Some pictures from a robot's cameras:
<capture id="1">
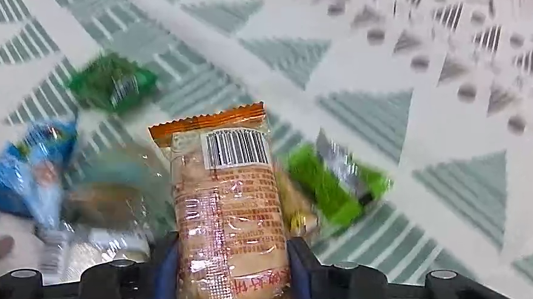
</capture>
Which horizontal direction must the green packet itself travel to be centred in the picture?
right
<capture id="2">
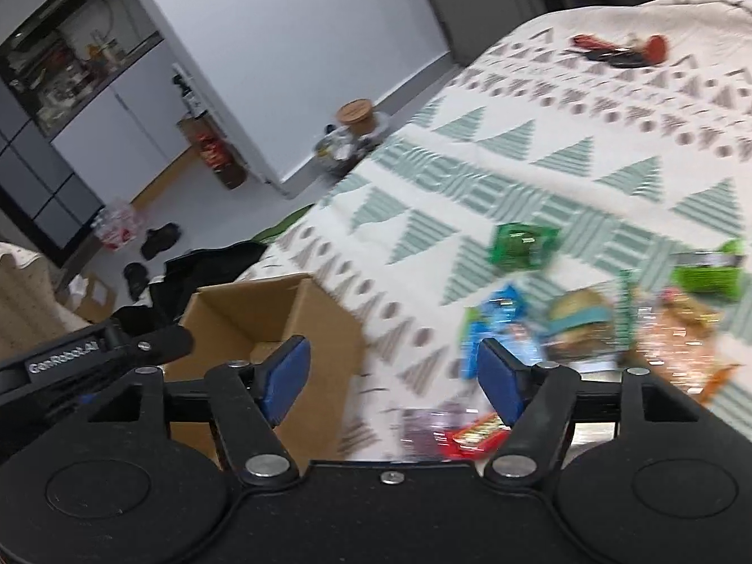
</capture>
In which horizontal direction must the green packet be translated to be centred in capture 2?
left
